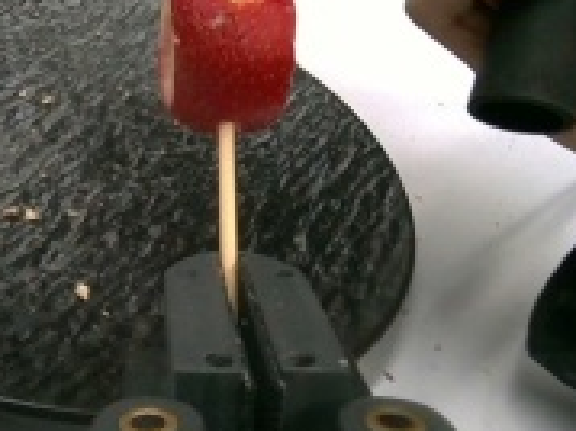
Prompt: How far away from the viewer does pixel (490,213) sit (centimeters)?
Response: 29.6

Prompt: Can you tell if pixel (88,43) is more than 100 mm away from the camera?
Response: yes

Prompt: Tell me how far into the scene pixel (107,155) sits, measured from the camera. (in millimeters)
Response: 226

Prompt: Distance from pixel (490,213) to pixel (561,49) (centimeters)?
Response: 13.1

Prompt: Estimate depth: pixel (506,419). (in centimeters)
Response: 21.0

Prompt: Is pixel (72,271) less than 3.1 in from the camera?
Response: no

